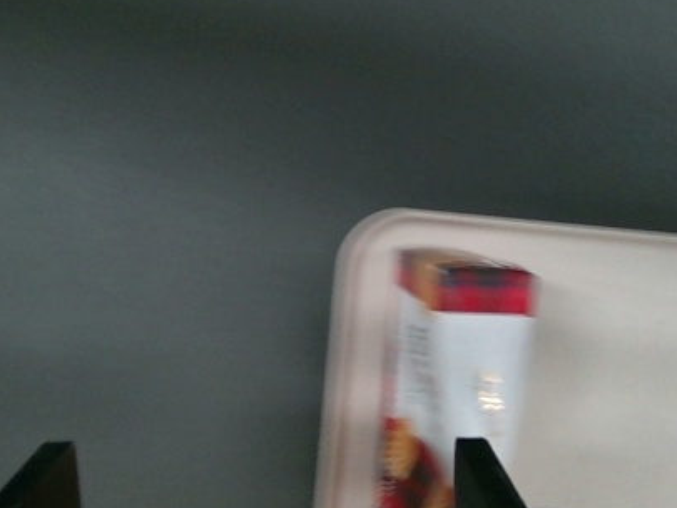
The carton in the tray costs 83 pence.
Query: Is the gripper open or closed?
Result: The gripper is open, with its fingers spread well apart.
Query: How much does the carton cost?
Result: 83 pence
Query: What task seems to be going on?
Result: The robot seems to be either picking up a carton from a tray or has just placed it there.
Query: Not the pixel distance, the real one: how far is the spot at (490, 361) from the spot at (206, 356) (inches)? Leave out the unit.
Result: 6.3
Query: distance between the spot at (221, 10) and the box at pixel (463, 396) (inches)? Leave out the unit.
Result: 9.2
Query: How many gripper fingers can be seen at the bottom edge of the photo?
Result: Two
